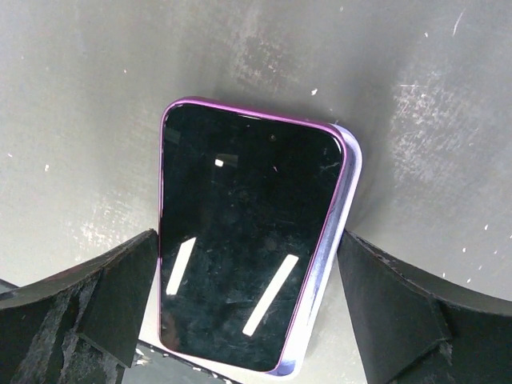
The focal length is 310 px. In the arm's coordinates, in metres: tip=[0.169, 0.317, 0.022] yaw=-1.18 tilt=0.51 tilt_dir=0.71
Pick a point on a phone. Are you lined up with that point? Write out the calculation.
Phone: pixel (258, 186)
Where the gripper would land: (248, 237)
Offset right in the image ≈ 0.008 m
Offset up in the image ≈ 0.032 m
Image right, in the arm's axes = (cos(yaw), sin(yaw)) = (cos(-1.18), sin(-1.18)) = (0.381, -0.925)
Image up, in the arm's axes = (-sin(yaw), cos(yaw)) = (0.925, 0.381)
Move = offset right · image right + offset up · image up = 0.008 · (0.381, -0.925) + 0.032 · (0.925, 0.381) = (0.033, 0.005) m
Goal = tip + move = (0.169, 0.317) + (0.033, 0.005) = (0.202, 0.322) m
Distance to move = √(0.033² + 0.005²) = 0.033 m
Lined up (within 0.02 m)? 0.033 ≥ 0.02, so no
